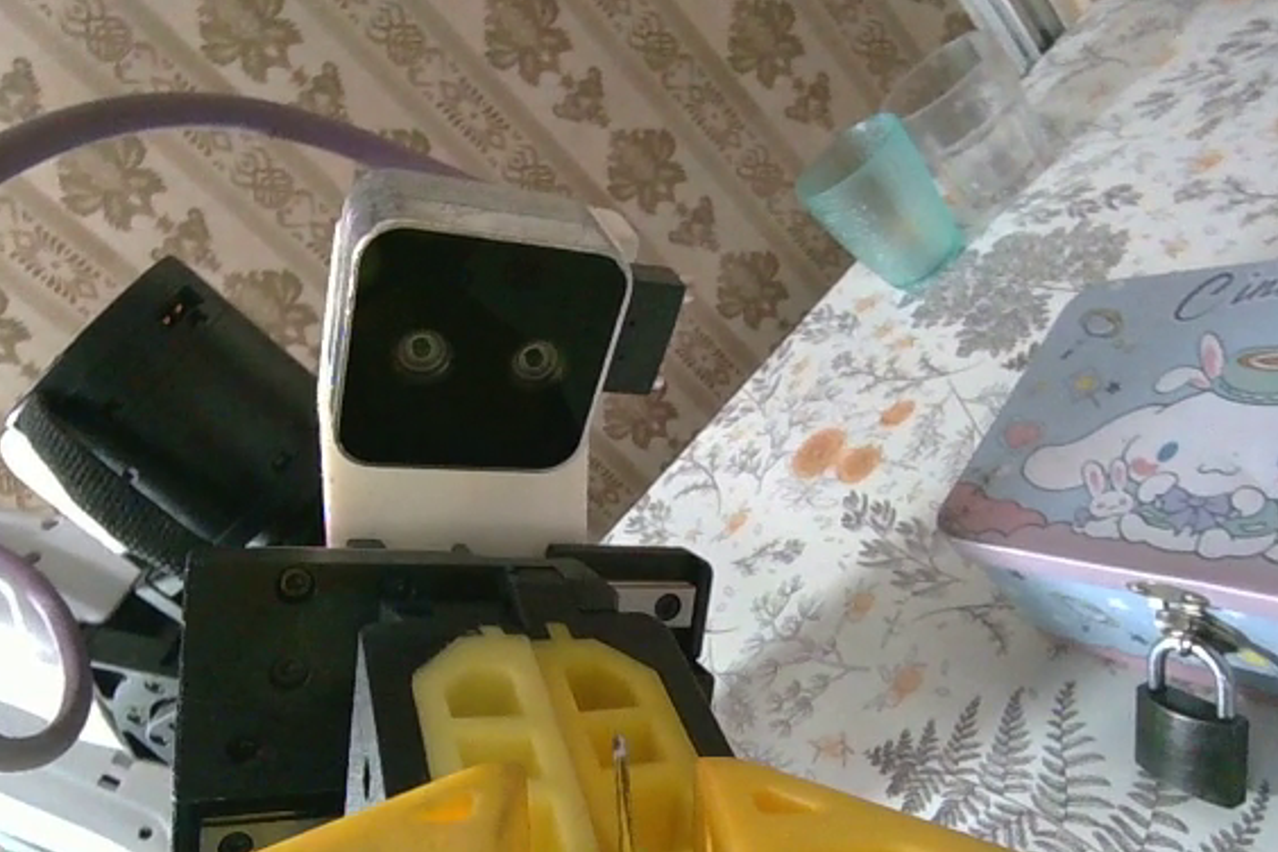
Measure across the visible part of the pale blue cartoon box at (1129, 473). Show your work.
Real span ≈ 14.1 cm
Edge pixels: (1129, 282), (1129, 655)
Apparent span = 655 − 282 = 373 px
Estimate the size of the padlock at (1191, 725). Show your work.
Real span ≈ 4.9 cm
Edge pixels: (1191, 637), (1191, 794)
Apparent span = 794 − 637 = 157 px
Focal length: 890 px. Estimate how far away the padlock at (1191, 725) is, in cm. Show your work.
Distance = focal length × real span / apparent span = 890 × 4.9 / 157 = 27.8 cm
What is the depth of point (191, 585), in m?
0.136
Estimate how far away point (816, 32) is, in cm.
71.9
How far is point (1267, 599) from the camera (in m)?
0.229
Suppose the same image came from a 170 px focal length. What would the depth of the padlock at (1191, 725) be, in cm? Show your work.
Distance = focal length × real span / apparent span = 170 × 4.9 / 157 = 5.3 cm
